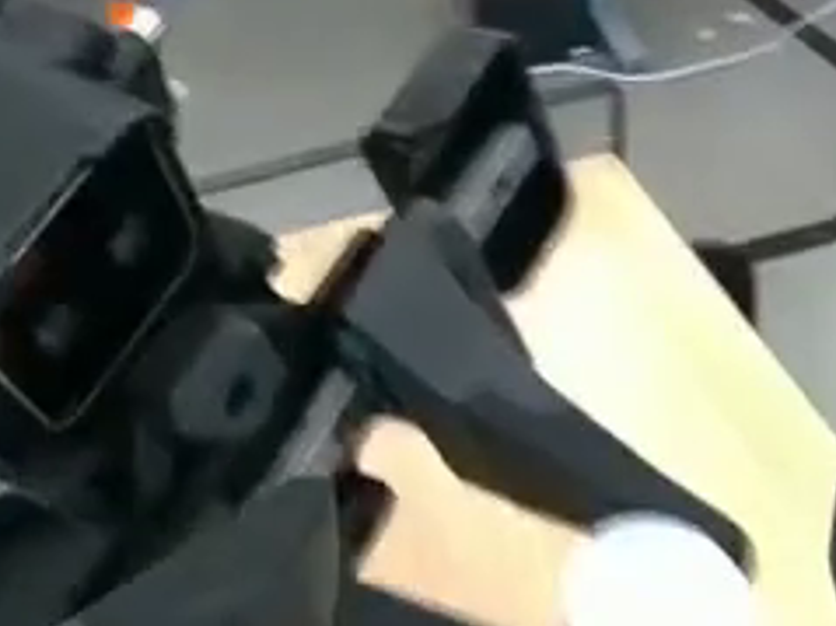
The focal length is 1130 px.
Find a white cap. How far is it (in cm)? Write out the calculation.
Pixel: (659, 599)
Edge pixels: (564, 612), (757, 612)
Size in pixels = 757 − 564 = 193 px
Real size ≈ 2.8 cm
Depth = focal length × real size / size in pixels = 1130 × 2.8 / 193 = 16.4 cm
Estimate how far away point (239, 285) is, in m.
0.209
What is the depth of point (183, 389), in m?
0.192
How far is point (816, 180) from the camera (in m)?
2.194
